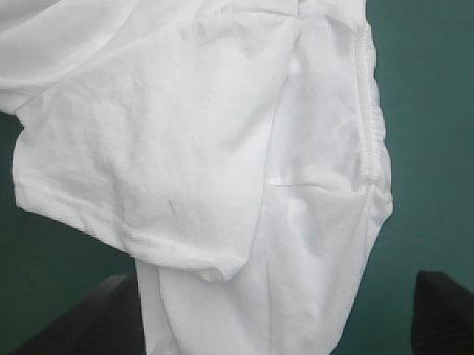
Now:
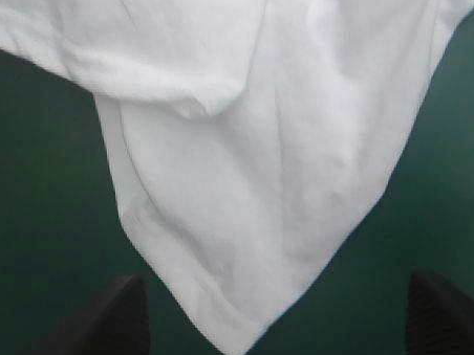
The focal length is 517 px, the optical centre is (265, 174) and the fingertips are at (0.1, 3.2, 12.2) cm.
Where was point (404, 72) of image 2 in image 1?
[350, 254]
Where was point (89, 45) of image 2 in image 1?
[142, 228]
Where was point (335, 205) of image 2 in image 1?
[306, 348]
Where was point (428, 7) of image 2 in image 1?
[363, 212]
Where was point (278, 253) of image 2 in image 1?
out of view
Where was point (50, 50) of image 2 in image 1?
[111, 230]
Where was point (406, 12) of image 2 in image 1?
[350, 214]
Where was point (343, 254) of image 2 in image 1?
out of view
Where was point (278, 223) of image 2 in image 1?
out of view
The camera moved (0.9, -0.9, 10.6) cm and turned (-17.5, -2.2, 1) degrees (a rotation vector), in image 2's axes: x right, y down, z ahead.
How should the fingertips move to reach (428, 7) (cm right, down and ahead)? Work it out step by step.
Match in image 1: (363, 212)
Lens distortion: small
Without the rotation = (363, 212) rotated by (17.5, 2.2, -1) degrees = (386, 49)
Shift in x = 386 - 428 = -42 px
Pixels from centre = 386 - 265 = 121 px
Depth = (focal length * move right - pixels from centre * move ahead) / shift = (517 * 0.9 - 121 * 10.6) / (-42) = (465.3 - 1282.6) / (-42) = -817.3 / (-42) = 19.5 cm
Right of the camera = (x - centre x) * depth / focal length = (428 - 265) * 19.5 / 517 = 6.1 cm
Down from the camera = (y - centre y) * depth / focal length = (7 - 174) * 19.5 / 517 = -6.3 cm
From the fingertips = (right, down, depth) - fingertips = (6.1, -6.3, 19.5) - (0.1, 3.2, 12.2) = (6.0, -9.5, 7.3) cm
Would the fingertips close on that exact spot? no
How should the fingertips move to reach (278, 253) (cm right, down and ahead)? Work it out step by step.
Match in image 1: out of view, so can't triangulate
Estimated depth: about 22.7 cm
Right of the camera = (x - centre x) * depth / focal length = (278 - 265) * 22.7 / 517 = 0.6 cm
Down from the camera = (y - centre y) * depth / focal length = (253 - 174) * 22.7 / 517 = 3.5 cm
From the fingertips = (right, down, depth) - fingertips = (0.6, 3.5, 22.7) - (0.1, 3.2, 12.2) = (0.5, 0.3, 10.5) cm
Would the fingertips close on that exact spot? no
